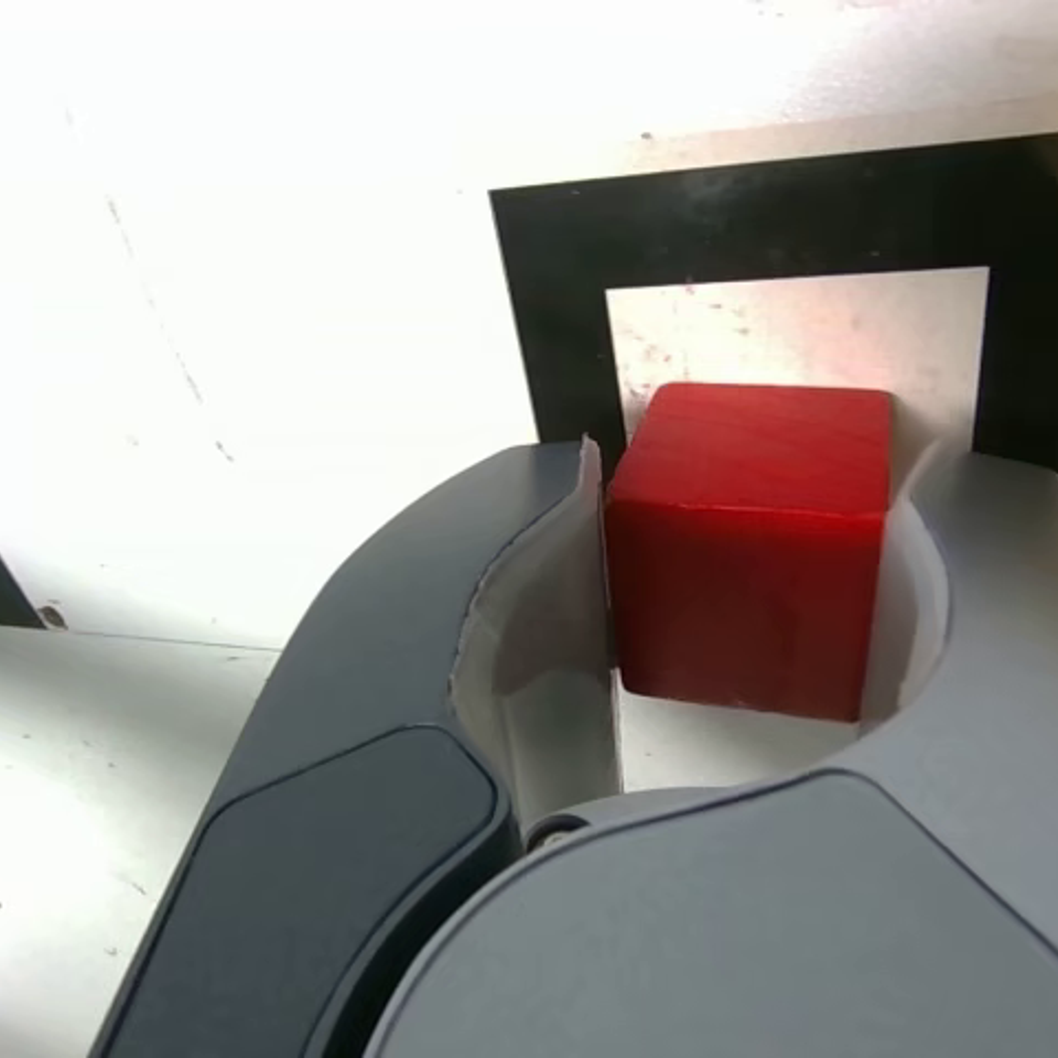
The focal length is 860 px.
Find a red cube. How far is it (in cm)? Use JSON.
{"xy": [746, 501], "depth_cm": 11.9}
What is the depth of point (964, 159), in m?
0.124
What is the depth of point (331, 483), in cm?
19.1
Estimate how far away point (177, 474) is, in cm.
20.3
